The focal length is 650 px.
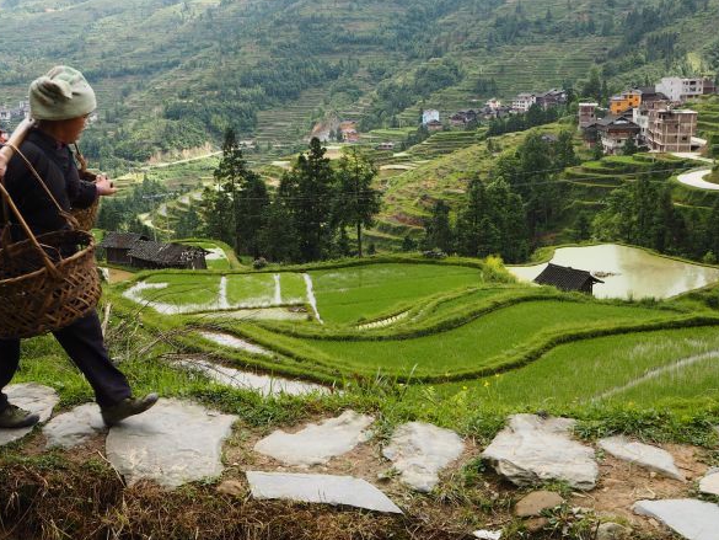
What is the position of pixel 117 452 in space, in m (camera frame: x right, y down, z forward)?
(-1.11, 0.83, 3.02)

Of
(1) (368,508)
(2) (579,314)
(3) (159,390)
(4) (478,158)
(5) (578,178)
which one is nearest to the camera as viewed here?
(1) (368,508)

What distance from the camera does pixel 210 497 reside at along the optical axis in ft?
8.71

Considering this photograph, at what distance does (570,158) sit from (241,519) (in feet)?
203

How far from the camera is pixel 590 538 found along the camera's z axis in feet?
7.64

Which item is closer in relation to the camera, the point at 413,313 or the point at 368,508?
the point at 368,508

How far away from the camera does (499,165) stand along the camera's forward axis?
58.5m

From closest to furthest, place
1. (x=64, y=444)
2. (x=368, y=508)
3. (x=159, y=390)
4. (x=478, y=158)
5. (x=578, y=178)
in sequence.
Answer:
(x=368, y=508), (x=64, y=444), (x=159, y=390), (x=578, y=178), (x=478, y=158)

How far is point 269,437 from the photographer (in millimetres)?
3260

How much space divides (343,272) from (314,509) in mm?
23209

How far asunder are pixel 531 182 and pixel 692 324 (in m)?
40.4

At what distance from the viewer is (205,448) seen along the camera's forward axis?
3.11 meters

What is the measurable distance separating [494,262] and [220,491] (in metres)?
25.9

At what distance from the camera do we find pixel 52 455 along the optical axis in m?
2.95

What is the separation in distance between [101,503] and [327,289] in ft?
67.3

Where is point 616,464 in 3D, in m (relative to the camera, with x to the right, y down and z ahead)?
(1.17, 0.88, 2.96)

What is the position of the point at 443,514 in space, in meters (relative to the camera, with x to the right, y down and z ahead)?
(0.33, 0.96, 2.57)

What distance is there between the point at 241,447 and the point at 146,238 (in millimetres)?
39871

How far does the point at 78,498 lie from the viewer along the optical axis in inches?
107

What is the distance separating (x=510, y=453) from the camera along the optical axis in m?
2.98

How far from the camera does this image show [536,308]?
17.0 metres

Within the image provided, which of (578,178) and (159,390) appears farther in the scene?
(578,178)

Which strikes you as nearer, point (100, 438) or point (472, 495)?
point (472, 495)
